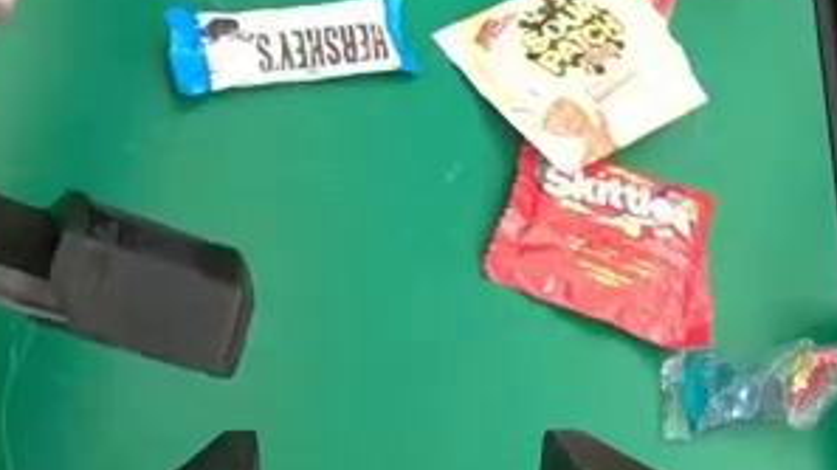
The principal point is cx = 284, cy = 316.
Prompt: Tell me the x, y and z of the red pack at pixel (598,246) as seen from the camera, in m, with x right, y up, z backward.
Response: (0.112, 0.025, -0.325)

